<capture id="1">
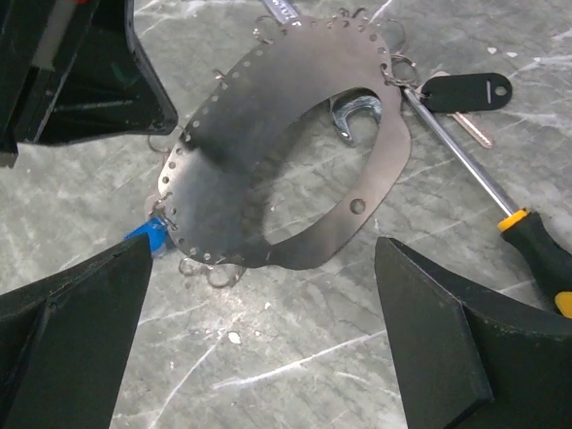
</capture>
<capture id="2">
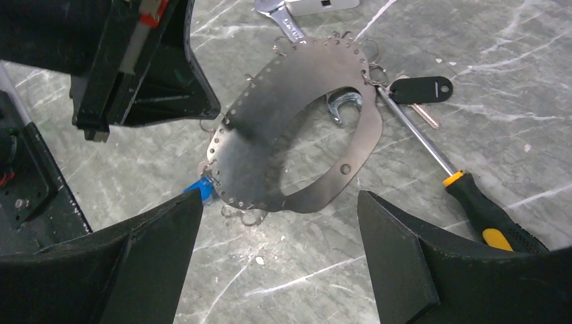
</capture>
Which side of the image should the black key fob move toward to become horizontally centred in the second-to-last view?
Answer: left
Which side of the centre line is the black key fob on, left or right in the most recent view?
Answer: right
